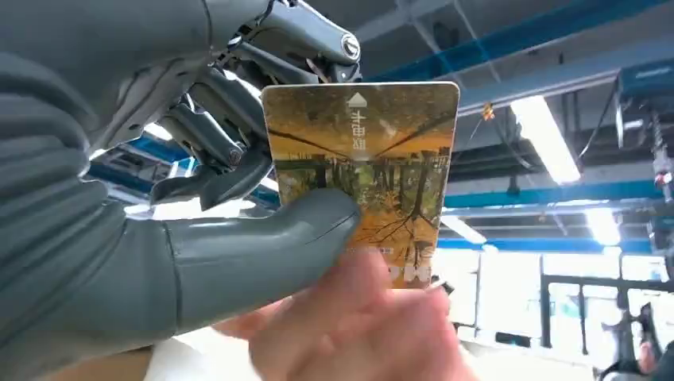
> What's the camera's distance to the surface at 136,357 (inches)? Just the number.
30.9
